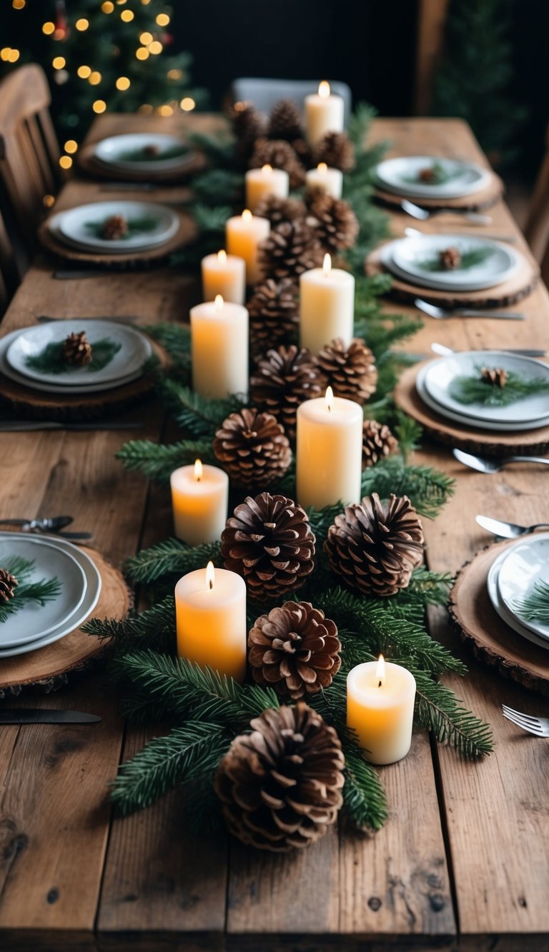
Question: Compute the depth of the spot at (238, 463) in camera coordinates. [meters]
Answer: 1.97 m

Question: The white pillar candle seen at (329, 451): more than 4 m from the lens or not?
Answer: No

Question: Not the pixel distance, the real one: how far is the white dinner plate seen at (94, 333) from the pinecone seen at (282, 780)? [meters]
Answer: 1.16 m

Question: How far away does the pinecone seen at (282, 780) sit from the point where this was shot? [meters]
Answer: 1.47 m

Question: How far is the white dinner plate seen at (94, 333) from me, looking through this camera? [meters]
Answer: 2.46 m

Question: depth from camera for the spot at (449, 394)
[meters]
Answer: 2.27 m

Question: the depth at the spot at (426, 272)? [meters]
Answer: 2.73 m

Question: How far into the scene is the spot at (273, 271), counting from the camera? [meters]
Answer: 2.52 m

